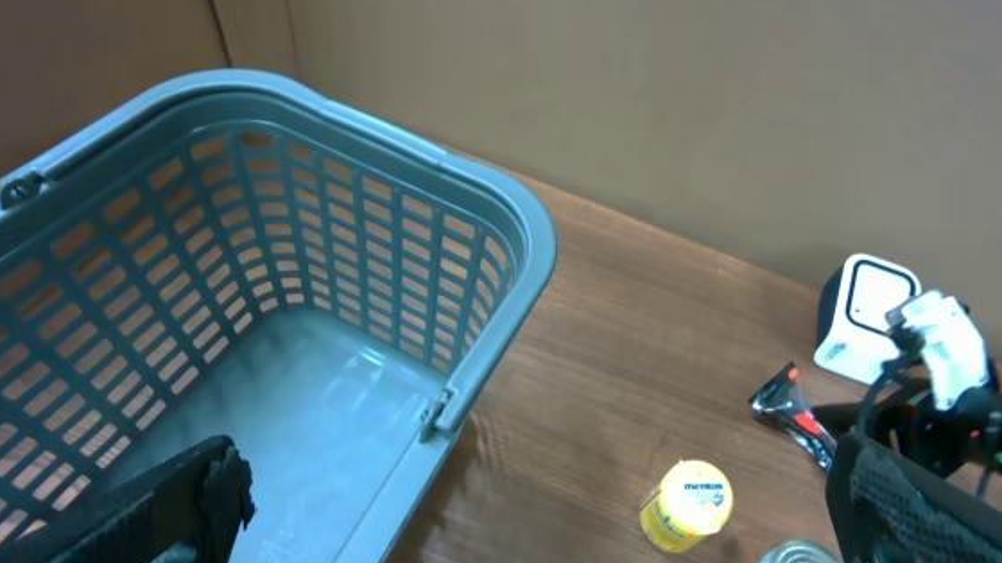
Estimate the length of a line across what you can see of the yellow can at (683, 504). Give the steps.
Real size ≈ 5.3 cm
Opposite edges: (662, 483), (712, 533)
Size in the image = √((712 − 662)² + (533 − 483)²) = 71 px
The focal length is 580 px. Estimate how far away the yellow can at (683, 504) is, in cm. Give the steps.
Depth = focal length × real size / size in the image = 580 × 5.3 / 71 = 43.3 cm
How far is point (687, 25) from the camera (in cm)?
59.6
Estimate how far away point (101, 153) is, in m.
0.365
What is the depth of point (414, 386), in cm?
55.8
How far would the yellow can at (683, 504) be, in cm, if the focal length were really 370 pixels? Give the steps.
Depth = focal length × real size / size in the image = 370 × 5.3 / 71 = 27.6 cm
